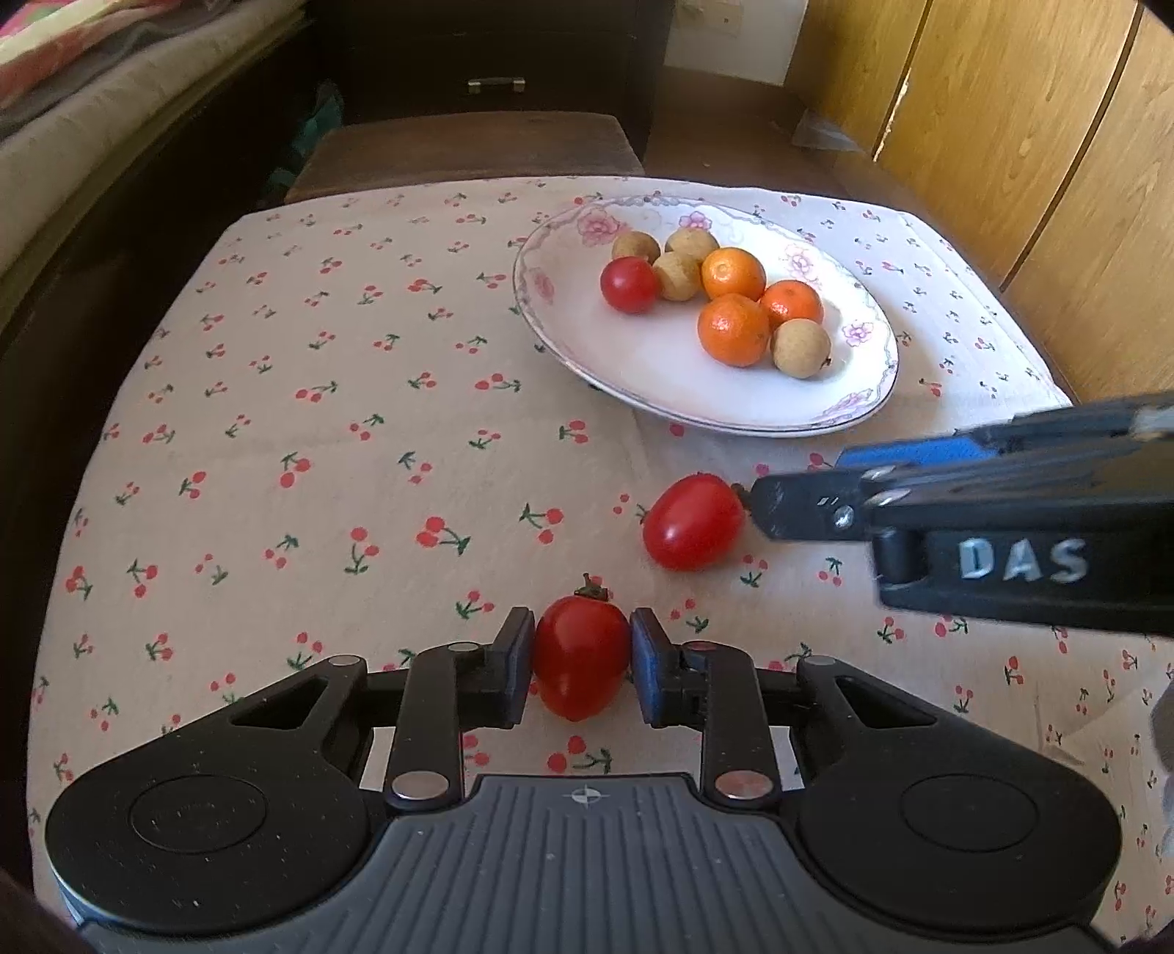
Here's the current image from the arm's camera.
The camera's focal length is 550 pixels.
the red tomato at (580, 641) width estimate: 3.1 cm
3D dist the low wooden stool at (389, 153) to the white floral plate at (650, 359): 31.3 cm
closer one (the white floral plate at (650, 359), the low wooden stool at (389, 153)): the white floral plate
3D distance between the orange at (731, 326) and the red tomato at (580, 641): 15.7 cm
